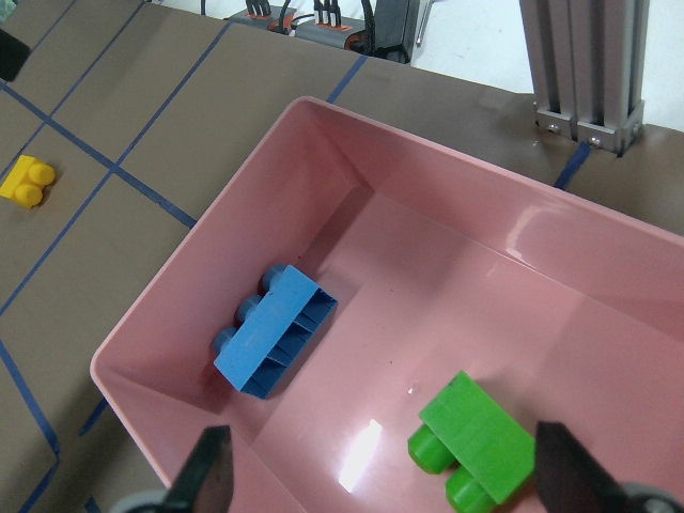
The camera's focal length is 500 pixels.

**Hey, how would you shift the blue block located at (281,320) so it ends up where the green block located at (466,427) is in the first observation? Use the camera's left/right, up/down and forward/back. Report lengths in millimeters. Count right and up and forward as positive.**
115, -49, -87

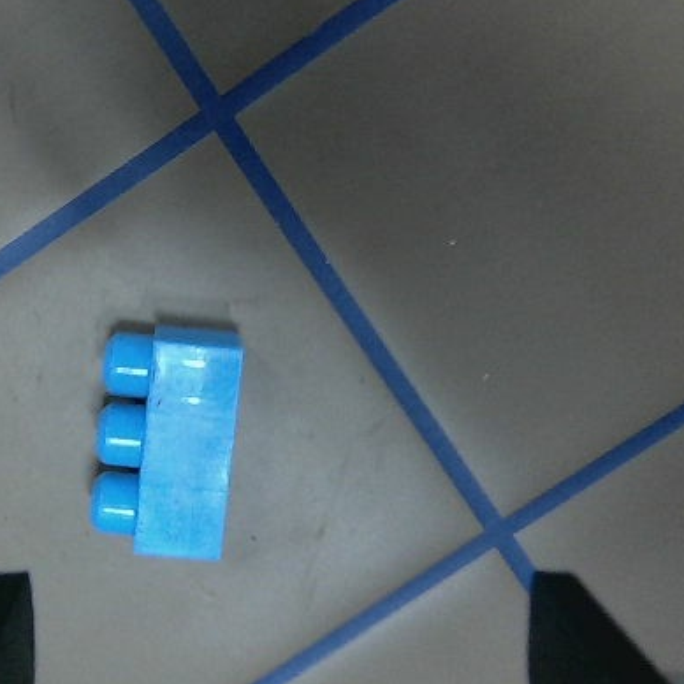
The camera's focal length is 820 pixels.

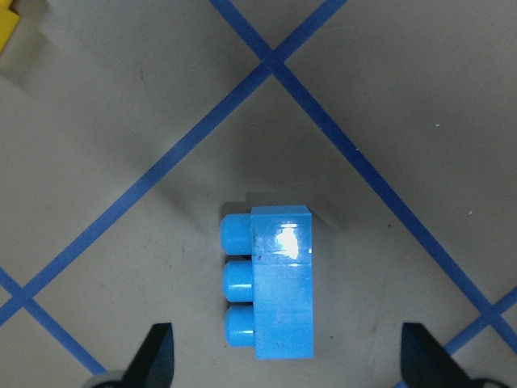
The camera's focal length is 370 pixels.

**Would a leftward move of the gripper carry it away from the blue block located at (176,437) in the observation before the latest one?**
nope

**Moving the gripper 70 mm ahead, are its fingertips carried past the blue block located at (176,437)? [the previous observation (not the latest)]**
nope

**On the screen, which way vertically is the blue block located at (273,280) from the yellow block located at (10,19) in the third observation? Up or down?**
down

